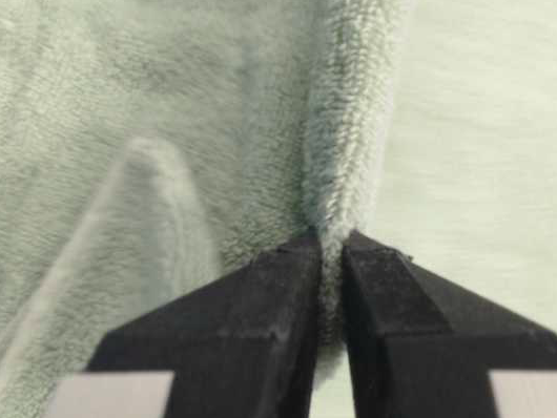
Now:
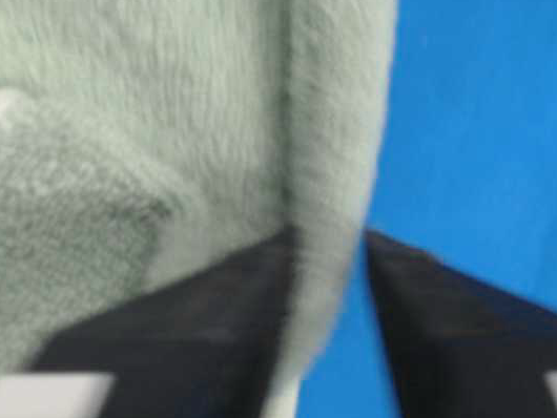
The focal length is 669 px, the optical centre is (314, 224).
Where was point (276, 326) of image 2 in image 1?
on the gripper
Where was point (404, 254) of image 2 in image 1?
on the gripper
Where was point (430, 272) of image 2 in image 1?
on the gripper
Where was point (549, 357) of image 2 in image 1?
on the gripper
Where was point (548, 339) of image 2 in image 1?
on the gripper
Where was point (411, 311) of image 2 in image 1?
on the gripper
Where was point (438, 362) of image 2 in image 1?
on the gripper
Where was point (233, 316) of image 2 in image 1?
on the gripper
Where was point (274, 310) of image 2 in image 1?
on the gripper
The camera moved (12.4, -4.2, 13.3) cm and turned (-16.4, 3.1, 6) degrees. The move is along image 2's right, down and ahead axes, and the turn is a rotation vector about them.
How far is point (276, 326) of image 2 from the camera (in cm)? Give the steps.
Match in image 1: it moves with the camera, so can't triangulate
Depth by eye ~ 13.8 cm
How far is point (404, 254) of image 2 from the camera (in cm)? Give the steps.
Match in image 1: it moves with the camera, so can't triangulate
Depth by eye ~ 13.9 cm
